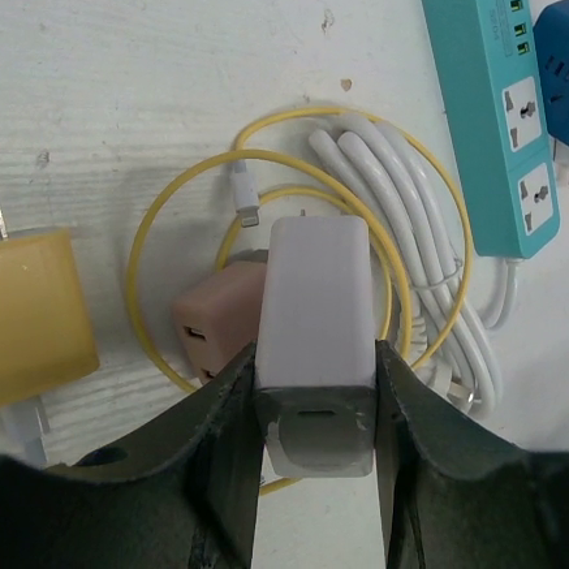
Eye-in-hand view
If the arm picks up the yellow plug and sets it down on the white adapter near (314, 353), is its sideways motion in the image rightward? -> yes
Listing them right to left as the camera sees them, which should I name first, the white adapter or the yellow plug? -> the white adapter
